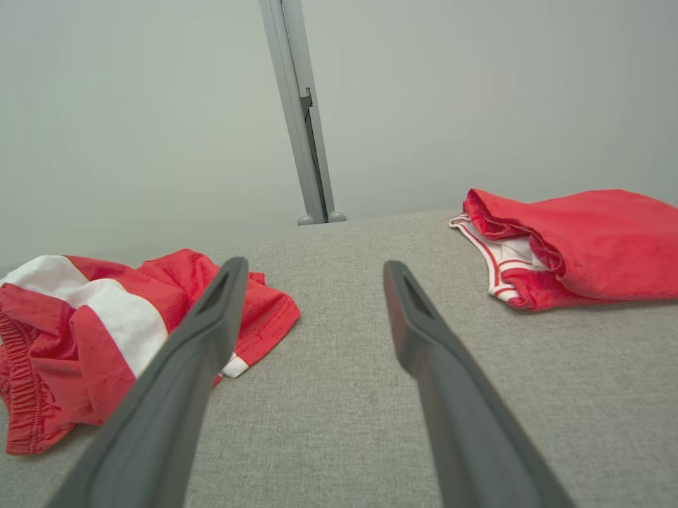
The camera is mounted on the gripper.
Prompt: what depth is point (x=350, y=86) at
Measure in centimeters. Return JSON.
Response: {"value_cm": 62.5}

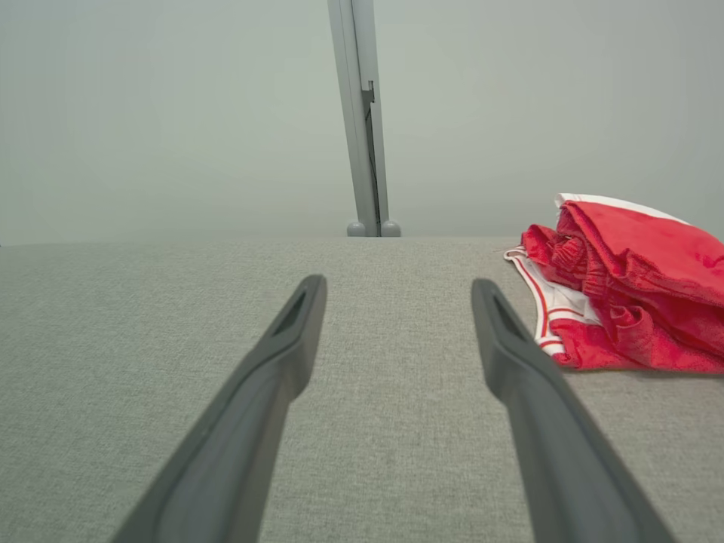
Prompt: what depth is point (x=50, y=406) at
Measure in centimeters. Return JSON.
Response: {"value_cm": 27.8}

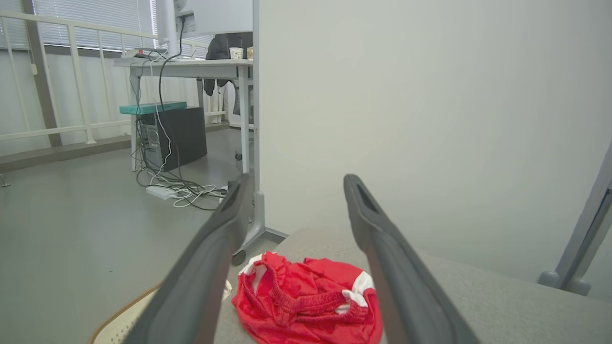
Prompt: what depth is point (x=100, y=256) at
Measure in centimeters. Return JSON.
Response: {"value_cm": 97.1}

